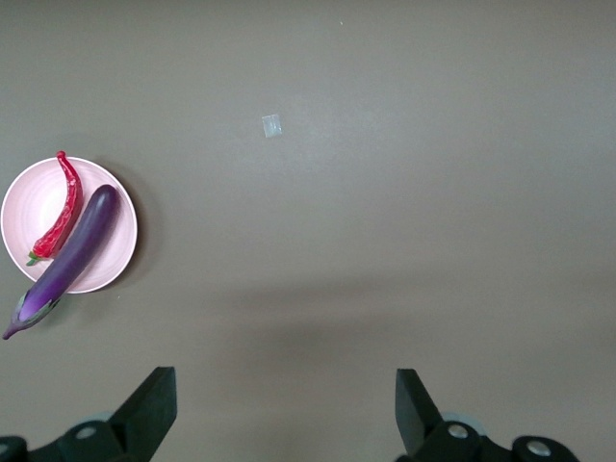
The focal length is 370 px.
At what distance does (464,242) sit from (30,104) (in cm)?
67.3

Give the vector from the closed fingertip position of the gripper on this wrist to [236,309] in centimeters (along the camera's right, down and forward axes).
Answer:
(-10.3, 5.1, 40.3)

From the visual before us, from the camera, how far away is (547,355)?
561mm

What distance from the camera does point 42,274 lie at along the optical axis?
52.3cm

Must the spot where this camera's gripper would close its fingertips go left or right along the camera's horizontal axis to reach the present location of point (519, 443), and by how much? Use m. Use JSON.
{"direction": "right", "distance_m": 0.066}

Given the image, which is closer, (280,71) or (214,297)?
(280,71)

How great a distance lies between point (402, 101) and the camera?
532mm

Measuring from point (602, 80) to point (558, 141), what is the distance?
100 mm

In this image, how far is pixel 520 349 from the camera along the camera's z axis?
1.840 ft

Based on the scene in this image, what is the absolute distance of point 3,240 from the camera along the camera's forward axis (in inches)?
22.40

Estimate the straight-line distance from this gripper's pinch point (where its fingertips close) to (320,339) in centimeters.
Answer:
41.6

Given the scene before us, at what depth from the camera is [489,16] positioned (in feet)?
1.697

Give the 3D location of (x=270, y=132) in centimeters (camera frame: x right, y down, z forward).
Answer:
(-5.8, -14.9, 54.1)

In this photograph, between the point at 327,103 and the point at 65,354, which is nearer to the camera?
the point at 327,103

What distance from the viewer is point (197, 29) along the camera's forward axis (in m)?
0.530

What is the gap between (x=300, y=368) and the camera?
573mm

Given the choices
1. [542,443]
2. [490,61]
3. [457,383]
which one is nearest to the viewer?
[542,443]

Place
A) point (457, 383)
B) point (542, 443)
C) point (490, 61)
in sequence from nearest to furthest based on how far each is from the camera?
1. point (542, 443)
2. point (490, 61)
3. point (457, 383)

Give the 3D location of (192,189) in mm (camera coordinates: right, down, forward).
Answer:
(-175, -68, 552)

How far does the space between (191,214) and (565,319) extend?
58.2 centimetres

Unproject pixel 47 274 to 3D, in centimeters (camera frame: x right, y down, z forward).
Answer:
(-37.1, 5.6, 52.1)

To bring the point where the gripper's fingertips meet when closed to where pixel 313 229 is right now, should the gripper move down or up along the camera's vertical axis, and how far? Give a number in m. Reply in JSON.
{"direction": "up", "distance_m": 0.071}

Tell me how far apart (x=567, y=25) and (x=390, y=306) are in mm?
466

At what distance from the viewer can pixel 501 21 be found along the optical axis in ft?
1.697

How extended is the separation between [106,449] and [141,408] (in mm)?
23

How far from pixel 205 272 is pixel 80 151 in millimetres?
259

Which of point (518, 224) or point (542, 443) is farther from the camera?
point (518, 224)
